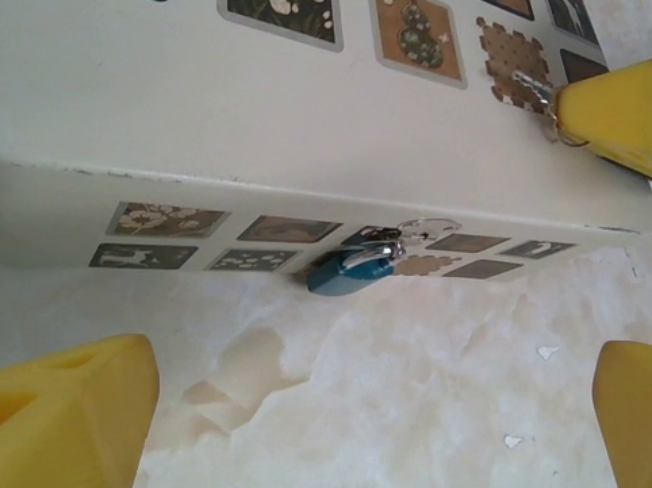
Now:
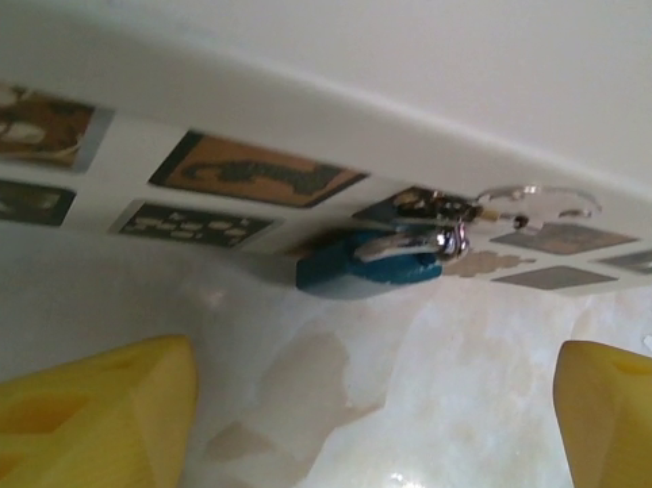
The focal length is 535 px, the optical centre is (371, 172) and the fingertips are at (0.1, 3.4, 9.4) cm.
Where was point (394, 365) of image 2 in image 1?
[318, 353]
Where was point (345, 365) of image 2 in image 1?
[281, 350]
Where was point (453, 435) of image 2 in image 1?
[362, 405]
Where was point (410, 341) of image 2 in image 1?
[331, 338]
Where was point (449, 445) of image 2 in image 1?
[359, 412]
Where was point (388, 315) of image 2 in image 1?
[315, 319]
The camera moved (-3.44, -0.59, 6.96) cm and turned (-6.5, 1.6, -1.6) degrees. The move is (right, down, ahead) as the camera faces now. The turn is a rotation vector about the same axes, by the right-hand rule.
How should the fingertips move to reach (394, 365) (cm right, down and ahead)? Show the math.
In image 1: (318, 353)
Lens distortion: small
With the camera's turn undone = (318, 353) rotated by (6.5, -1.6, 1.6) degrees = (301, 286)
Disparity in x = 301 - 394 = -93 px
Pixels from centre = 301 - 371 = -70 px
Depth = (focal length * move right - pixels from centre * move ahead) / disparity = (535 * (-3.44) - (-70) * 6.96) / (-93) = (-1840.4 - (-487.2)) / (-93) = -1353.2 / (-93) = 14.6 cm
Right of the camera = (x - centre x) * depth / focal length = (394 - 371) * 14.6 / 535 = 0.6 cm
Down from the camera = (y - centre y) * depth / focal length = (365 - 172) * 14.6 / 535 = 5.3 cm
From the fingertips = (right, down, depth) - fingertips = (0.6, 5.3, 14.6) - (0.1, 3.4, 9.4) = (0.5, 1.9, 5.2) cm
Between the fingers? no
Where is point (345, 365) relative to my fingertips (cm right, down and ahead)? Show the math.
In image 1: (281, 350)
Lens distortion: small
With the camera's turn undone = (281, 350) rotated by (6.5, -1.6, 1.6) degrees = (265, 283)
Disparity in y = 283 - 365 = -82 px
Pixels from centre = 283 - 172 = 111 px
Depth = (focal length * move down - pixels from centre * move ahead) / disparity = (535 * (-0.59) - 111 * 6.96) / (-82) = (-315.65 - 772.56) / (-82) = -1088.21 / (-82) = 13.3 cm
Right of the camera = (x - centre x) * depth / focal length = (345 - 371) * 13.3 / 535 = -0.6 cm
Down from the camera = (y - centre y) * depth / focal length = (365 - 172) * 13.3 / 535 = 4.8 cm
From the fingertips = (right, down, depth) - fingertips = (-0.6, 4.8, 13.3) - (0.1, 3.4, 9.4) = (-0.7, 1.4, 3.9) cm
Between the fingers? no
